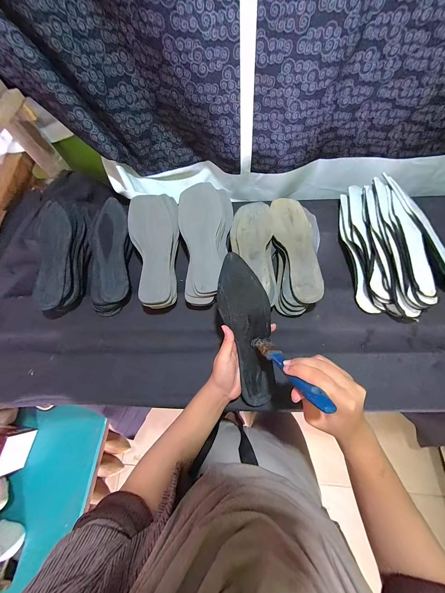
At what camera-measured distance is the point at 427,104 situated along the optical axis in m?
0.52

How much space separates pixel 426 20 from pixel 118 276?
75.9 cm

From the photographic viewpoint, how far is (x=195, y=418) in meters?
0.34

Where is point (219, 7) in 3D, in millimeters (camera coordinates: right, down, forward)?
(-5, -489, 368)

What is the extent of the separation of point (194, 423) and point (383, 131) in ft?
2.71

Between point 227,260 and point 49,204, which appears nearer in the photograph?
point 227,260

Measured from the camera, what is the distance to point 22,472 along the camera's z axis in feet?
1.92

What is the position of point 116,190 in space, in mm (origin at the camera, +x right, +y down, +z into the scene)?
(-288, -289, 594)

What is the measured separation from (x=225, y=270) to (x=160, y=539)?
0.30 metres

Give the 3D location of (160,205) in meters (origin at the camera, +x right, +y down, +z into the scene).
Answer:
(-0.133, -0.197, 0.470)

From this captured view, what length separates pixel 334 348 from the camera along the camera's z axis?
0.42 metres

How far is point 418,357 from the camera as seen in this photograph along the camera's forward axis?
397 millimetres

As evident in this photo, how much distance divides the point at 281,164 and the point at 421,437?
1225 mm

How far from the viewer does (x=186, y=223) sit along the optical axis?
46.9cm

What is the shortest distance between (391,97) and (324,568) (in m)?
0.83

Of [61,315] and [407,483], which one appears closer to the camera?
[61,315]

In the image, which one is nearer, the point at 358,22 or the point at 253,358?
the point at 253,358

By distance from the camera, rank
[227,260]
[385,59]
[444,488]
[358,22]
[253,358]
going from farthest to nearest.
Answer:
[444,488], [385,59], [358,22], [253,358], [227,260]

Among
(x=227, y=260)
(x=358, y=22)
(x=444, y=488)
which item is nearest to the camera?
(x=227, y=260)

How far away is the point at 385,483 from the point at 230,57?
723 mm

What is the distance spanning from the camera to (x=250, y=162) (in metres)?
0.61

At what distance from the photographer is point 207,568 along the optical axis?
17.8cm

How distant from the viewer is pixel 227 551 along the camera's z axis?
18.9 centimetres
